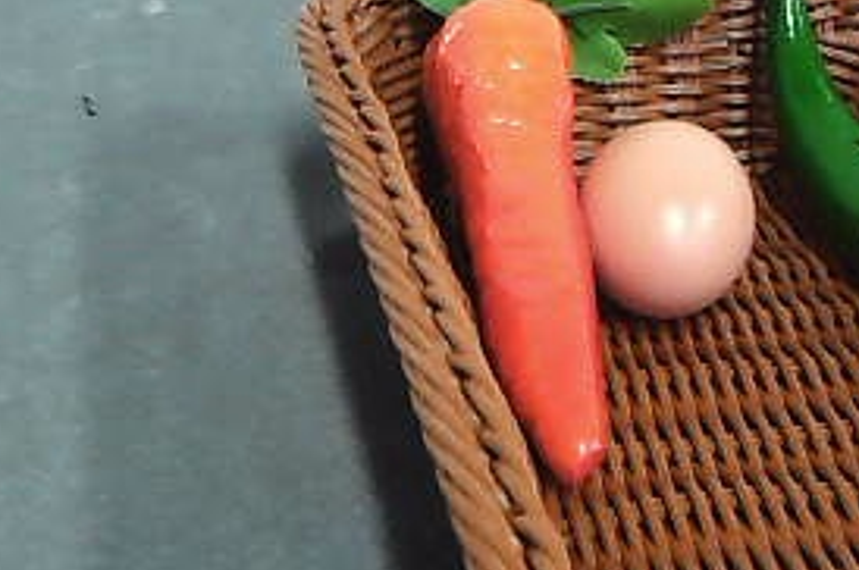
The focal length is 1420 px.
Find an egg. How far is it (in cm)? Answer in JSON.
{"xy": [669, 198], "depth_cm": 33.8}
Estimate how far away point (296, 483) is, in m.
0.321
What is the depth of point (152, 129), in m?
0.461
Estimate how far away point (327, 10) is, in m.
0.382
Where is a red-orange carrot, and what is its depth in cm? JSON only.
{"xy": [500, 92], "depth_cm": 35.2}
